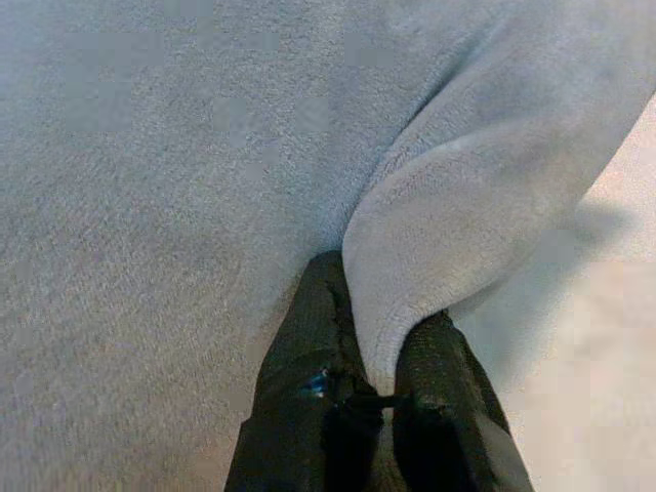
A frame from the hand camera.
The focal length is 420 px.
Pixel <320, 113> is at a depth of 10 cm.
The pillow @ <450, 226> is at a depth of 8 cm.
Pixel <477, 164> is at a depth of 9 cm.
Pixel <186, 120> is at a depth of 8 cm.
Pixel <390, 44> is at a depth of 10 cm.
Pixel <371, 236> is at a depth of 8 cm.
